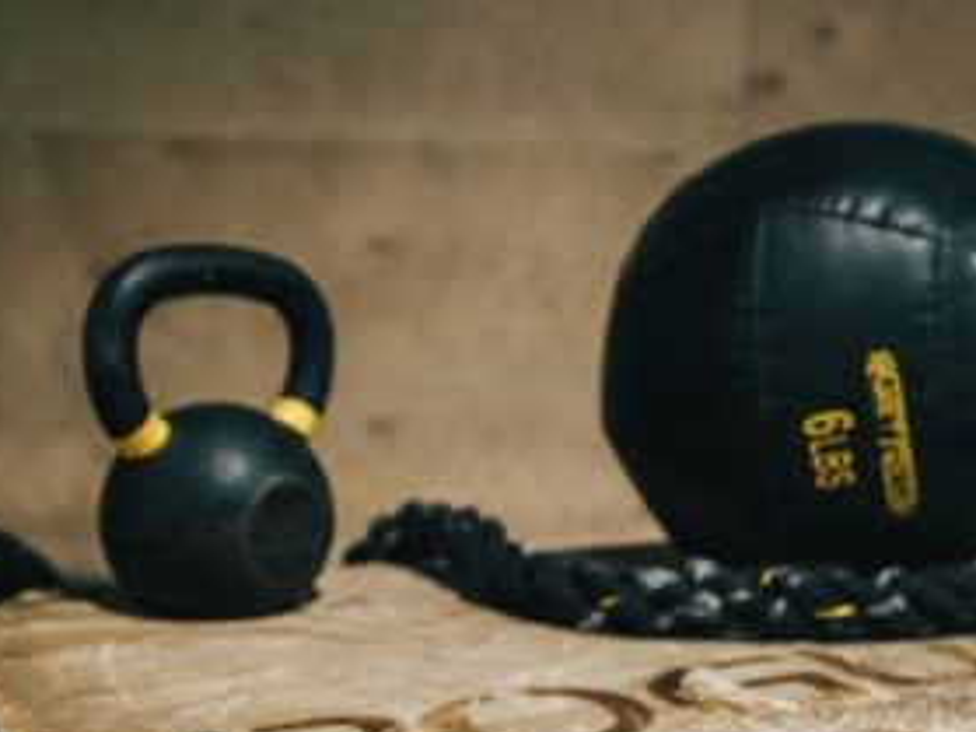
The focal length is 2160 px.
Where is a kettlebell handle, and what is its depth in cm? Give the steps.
Location: (183, 281)
Endpoints: (85, 351), (330, 316)
Size in pixels = √((330 - 85)² + (351 - 316)²) = 247 px
True size ≈ 17.4 cm
Distance from the camera = focal length × true size / size in pixels = 2160 × 17.4 / 247 = 152.2 cm
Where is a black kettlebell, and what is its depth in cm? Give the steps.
Location: (211, 457)
Endpoints: (194, 246), (225, 614)
Size in pixels = √((225 - 194)² + (614 - 246)²) = 369 px
True size ≈ 25.8 cm
Distance from the camera = focal length × true size / size in pixels = 2160 × 25.8 / 369 = 151.0 cm
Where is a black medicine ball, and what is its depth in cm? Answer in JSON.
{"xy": [851, 351], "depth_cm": 151.6}
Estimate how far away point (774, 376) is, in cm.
153.6
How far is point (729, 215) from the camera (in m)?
1.579
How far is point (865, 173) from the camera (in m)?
1.554
